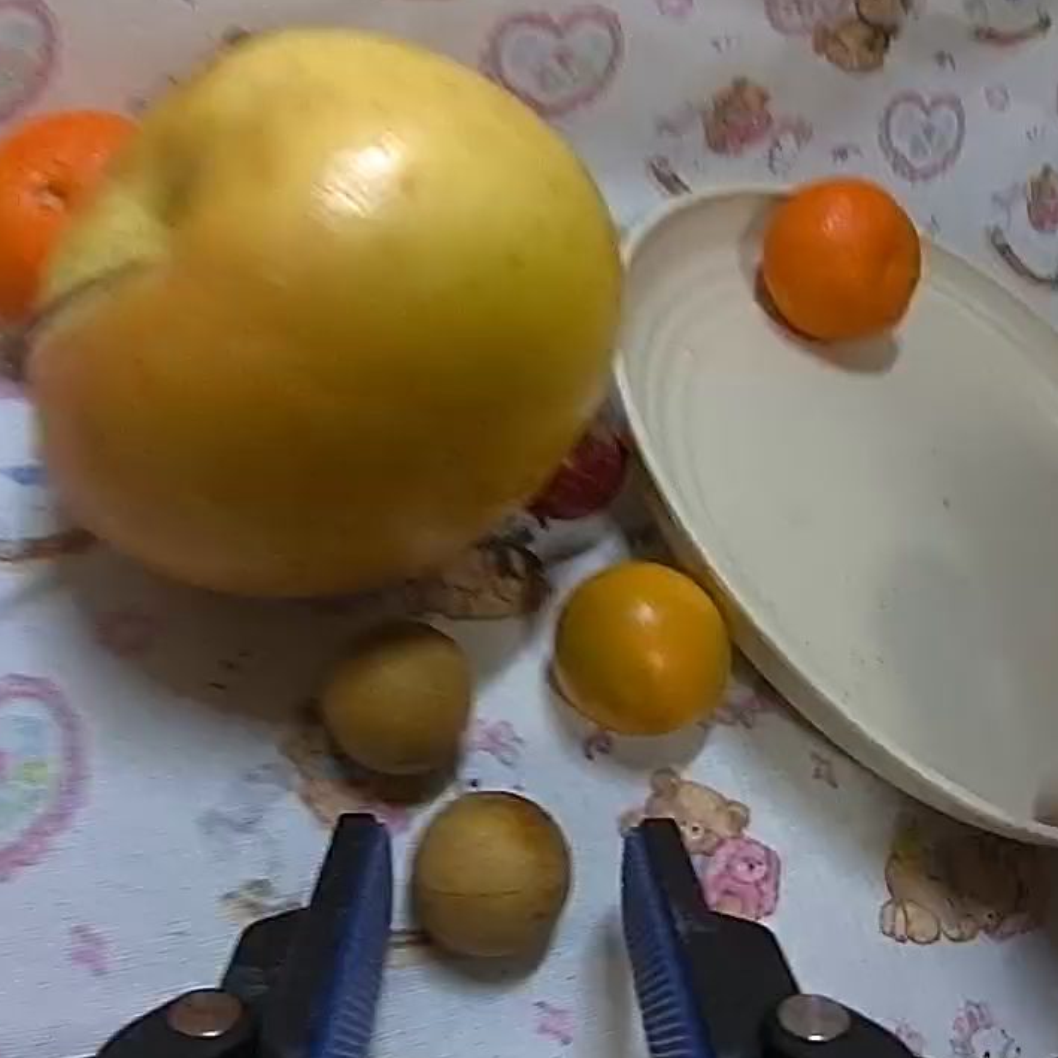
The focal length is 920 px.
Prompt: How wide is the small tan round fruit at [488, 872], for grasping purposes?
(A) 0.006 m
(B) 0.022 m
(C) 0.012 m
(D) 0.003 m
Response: B

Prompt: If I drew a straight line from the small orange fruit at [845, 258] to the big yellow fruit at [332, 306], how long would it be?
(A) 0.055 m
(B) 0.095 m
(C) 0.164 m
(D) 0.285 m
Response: C

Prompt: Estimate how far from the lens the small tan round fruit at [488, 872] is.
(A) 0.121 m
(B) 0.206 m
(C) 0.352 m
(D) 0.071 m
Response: A

